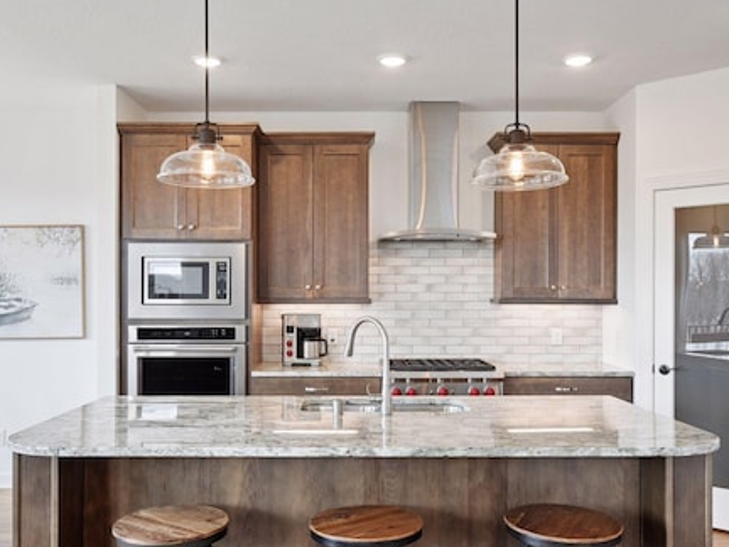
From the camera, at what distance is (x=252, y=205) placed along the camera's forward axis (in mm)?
4371

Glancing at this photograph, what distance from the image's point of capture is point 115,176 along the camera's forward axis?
4.28 metres

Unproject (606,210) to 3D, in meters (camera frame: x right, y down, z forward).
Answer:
(1.66, -0.43, 4.60)

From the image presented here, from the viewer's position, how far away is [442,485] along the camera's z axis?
2.34 metres

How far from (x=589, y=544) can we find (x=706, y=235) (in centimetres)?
271

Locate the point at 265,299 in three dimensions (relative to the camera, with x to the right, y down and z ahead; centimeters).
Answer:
(-67, 18, 455)

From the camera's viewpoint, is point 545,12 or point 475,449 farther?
point 545,12

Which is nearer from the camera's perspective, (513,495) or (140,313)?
(513,495)

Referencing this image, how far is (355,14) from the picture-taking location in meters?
3.26

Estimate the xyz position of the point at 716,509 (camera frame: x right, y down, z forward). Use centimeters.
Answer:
(207, 139, 390)

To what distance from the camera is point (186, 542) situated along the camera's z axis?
1.95 m

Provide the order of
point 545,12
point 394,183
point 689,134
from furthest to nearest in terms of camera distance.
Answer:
1. point 394,183
2. point 689,134
3. point 545,12

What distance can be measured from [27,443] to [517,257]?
11.1 feet

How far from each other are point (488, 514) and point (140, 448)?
3.99 ft

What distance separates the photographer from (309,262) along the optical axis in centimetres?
456

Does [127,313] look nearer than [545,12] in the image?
No

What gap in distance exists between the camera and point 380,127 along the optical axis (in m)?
4.92

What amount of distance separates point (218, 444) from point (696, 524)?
1.55 meters

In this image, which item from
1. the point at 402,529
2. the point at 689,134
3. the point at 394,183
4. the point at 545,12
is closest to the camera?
the point at 402,529

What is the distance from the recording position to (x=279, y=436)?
215cm

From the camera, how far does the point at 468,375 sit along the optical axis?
4166mm

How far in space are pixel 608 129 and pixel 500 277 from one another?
1.33 metres

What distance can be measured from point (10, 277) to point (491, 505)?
3.89 m
